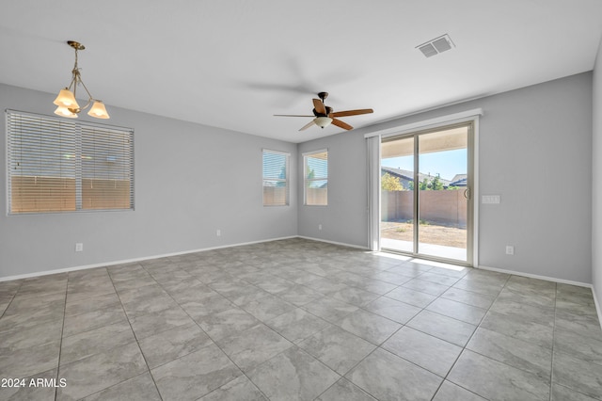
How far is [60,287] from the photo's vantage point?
9.93 ft

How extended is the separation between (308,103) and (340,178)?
2.30 metres

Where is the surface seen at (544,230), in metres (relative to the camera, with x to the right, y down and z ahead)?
(3.26, 0.40, 3.22)

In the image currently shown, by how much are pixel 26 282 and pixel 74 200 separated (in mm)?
1235

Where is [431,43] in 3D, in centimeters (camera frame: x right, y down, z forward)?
(130, -156, 240)

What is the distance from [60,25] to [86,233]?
9.72 ft

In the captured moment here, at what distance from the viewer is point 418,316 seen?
2.27 metres

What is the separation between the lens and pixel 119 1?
1887 millimetres

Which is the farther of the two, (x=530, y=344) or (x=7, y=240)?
(x=7, y=240)

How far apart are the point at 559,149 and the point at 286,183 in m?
5.14

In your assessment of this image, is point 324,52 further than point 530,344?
Yes

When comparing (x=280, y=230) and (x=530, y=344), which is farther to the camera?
(x=280, y=230)

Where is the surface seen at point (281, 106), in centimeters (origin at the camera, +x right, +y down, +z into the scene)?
(-32, -157, 404)

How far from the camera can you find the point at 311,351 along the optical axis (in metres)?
1.77

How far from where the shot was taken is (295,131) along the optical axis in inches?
215

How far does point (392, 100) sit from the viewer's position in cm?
379

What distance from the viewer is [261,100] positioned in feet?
12.4

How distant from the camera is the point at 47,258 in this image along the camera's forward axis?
138 inches

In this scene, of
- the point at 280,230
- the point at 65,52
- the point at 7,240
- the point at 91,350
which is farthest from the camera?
the point at 280,230

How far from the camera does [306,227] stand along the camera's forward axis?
6.59 metres

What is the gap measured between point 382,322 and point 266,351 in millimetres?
1064

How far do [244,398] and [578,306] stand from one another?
3347mm

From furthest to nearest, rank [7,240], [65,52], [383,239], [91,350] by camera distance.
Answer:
[383,239] > [7,240] > [65,52] > [91,350]
